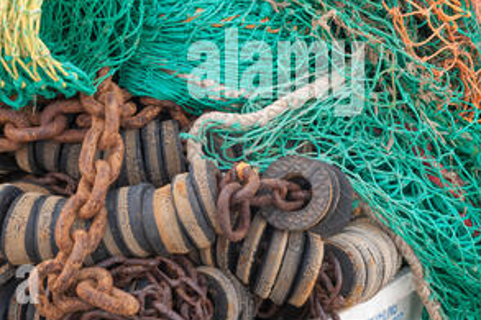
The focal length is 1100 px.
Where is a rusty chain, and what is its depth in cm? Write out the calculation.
Location: (87, 220)
Endpoints: (73, 312), (109, 77)
Apparent size = √((109 - 73)² + (312 - 77)²) = 238 px
Physical size ≈ 33.8 cm
Depth = focal length · physical size / apparent size = 1100 · 33.8 / 238 = 156.2 cm
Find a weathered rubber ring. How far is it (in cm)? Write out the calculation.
Location: (307, 269)
Endpoints: (296, 306), (317, 235)
Apparent size = √((317 - 296)² + (306 - 235)²) = 74 px
Physical size ≈ 10.9 cm
Depth = focal length · physical size / apparent size = 1100 · 10.9 / 74 = 162.0 cm
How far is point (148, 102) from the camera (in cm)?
177.3
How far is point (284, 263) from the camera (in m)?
1.629
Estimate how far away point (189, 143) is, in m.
1.715
